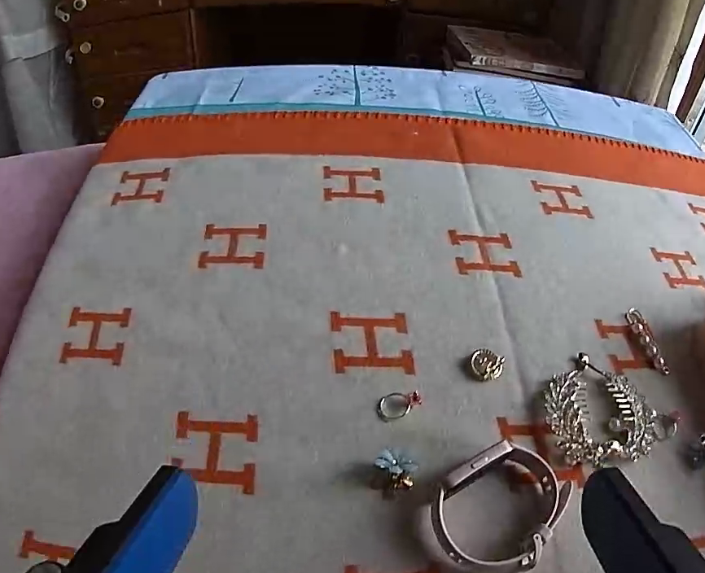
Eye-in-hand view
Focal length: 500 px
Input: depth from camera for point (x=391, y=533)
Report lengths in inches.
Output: About 8.6in.
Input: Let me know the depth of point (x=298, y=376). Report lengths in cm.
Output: About 27.5cm.
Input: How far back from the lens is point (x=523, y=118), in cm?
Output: About 48.5cm.
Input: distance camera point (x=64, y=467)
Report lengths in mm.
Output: About 230mm.
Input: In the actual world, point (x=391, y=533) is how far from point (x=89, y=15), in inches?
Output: About 51.3in.
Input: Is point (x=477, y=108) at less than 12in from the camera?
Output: No.
